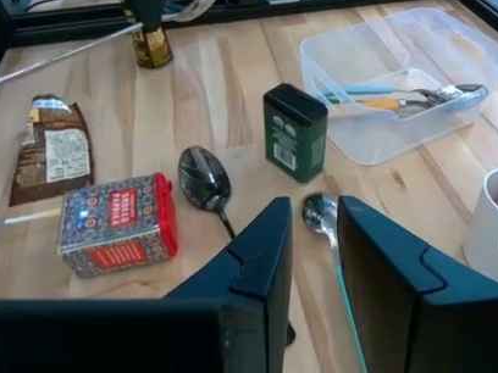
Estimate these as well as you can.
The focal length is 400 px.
(1) The brown packet located at 55,166 is how far from the camera? Reply in plain English.
Solution: Its depth is about 397 millimetres.
(2) What gripper opening do I need for the brown packet located at 55,166? Reply in plain English.
Solution: 68 millimetres wide.
